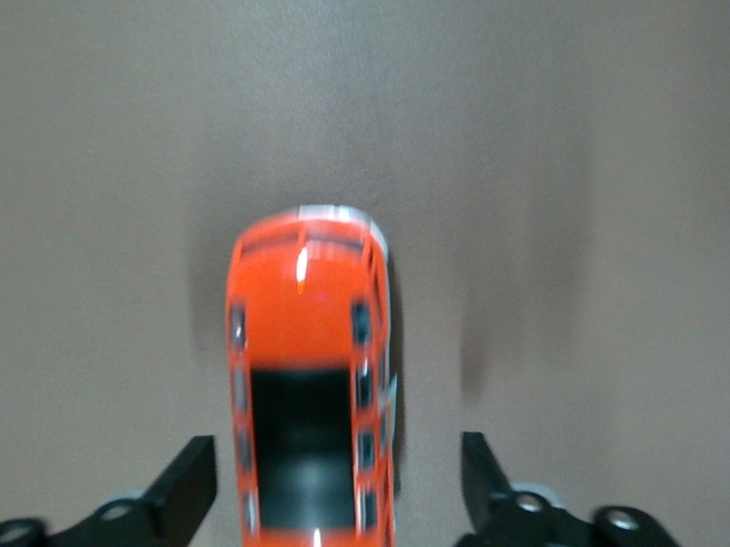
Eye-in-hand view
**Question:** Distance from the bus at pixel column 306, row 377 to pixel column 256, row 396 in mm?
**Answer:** 18 millimetres

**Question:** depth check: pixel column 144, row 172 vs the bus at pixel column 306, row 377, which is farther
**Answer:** pixel column 144, row 172

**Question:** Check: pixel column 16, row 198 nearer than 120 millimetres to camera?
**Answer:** no

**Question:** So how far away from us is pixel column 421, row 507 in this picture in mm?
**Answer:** 175 millimetres

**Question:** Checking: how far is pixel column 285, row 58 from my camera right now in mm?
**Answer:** 161 millimetres

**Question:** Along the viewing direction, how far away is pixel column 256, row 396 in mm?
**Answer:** 140 millimetres

